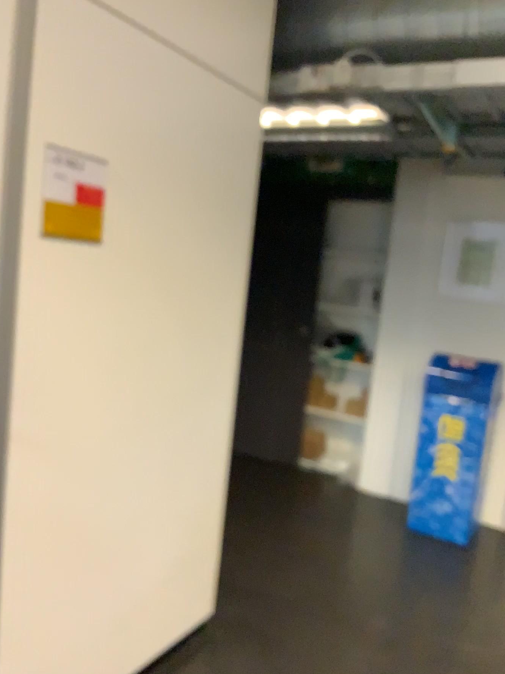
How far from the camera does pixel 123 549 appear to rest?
1.98m

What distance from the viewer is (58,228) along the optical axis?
60.9 inches

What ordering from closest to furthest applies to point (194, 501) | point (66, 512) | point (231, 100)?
point (66, 512), point (231, 100), point (194, 501)

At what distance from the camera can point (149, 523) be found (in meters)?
2.09

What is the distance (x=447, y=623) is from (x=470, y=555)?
812 millimetres

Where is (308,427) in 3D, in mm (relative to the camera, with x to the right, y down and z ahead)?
(433, 700, 4826)

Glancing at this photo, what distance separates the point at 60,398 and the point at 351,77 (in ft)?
4.93

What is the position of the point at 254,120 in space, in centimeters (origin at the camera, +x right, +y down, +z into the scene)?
(1, -80, 231)

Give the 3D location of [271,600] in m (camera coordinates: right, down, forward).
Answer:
(0.08, 1.18, 2.78)

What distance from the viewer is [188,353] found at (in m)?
2.15

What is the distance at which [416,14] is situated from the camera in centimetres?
231

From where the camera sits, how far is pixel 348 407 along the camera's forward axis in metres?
4.78

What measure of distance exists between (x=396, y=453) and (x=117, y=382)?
2.85 meters

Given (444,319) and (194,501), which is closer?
(194,501)

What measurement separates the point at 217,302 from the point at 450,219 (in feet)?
7.76

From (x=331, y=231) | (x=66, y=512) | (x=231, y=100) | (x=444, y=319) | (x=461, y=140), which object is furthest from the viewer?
(x=331, y=231)

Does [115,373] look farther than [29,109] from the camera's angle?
Yes

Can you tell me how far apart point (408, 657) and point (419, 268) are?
2472 millimetres

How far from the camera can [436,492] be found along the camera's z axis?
12.1 ft

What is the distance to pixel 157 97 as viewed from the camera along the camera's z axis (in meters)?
1.81

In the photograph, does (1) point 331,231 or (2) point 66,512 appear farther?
(1) point 331,231

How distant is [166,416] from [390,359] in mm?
2512

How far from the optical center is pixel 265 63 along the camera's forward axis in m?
2.33
